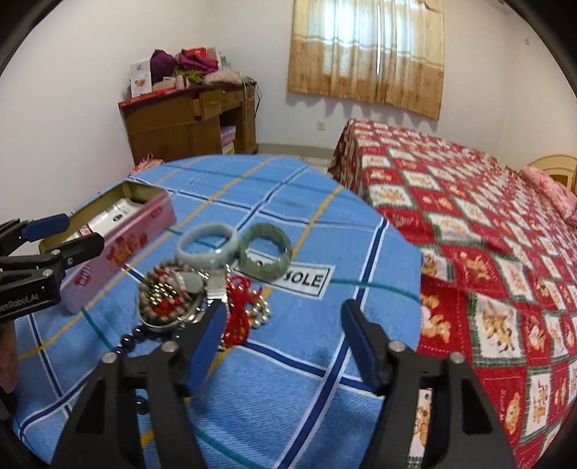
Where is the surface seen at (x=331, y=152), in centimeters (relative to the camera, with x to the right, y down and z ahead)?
(51.9, -97.0, 211.5)

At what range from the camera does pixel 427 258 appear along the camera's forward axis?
0.216 metres

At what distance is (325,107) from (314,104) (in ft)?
0.366

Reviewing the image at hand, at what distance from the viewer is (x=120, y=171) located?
1141mm

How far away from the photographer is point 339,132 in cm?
196.4

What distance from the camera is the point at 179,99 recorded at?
93.5 cm

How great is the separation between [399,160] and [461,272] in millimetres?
422

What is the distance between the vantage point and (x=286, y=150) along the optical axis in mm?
2200

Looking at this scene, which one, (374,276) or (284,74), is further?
(284,74)

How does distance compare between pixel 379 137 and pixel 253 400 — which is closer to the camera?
pixel 253 400

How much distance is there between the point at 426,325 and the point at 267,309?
0.484ft

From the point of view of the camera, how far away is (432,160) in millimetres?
563

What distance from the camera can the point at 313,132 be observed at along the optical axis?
2.024 meters

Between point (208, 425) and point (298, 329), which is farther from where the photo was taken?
point (298, 329)

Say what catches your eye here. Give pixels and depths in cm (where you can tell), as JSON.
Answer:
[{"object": "wooden desk", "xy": [188, 119], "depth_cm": 102.2}, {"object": "red patterned quilt", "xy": [469, 217], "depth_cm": 29.2}, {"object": "white label", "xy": [303, 280], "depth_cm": 19.6}, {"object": "knotted red cord", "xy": [238, 310]}]

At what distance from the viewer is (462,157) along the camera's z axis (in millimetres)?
732

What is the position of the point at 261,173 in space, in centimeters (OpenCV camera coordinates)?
(-3.5, -12.5, 36.8)

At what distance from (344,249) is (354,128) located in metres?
0.876
